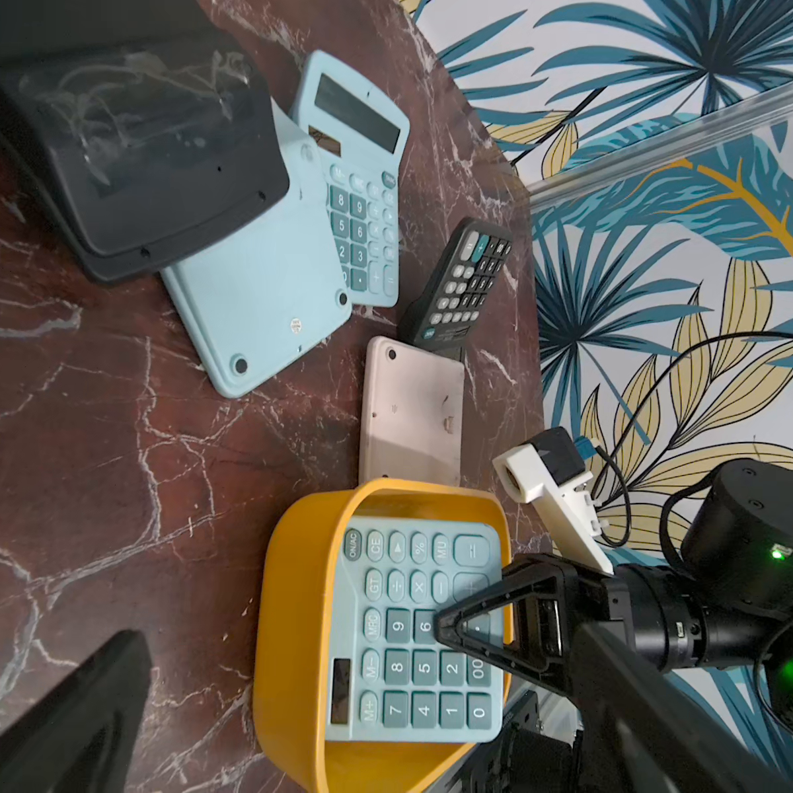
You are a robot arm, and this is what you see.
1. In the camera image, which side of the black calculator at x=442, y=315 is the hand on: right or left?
left
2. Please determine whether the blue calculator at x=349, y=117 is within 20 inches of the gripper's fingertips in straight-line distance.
yes
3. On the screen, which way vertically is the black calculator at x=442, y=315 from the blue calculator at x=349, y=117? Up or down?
down
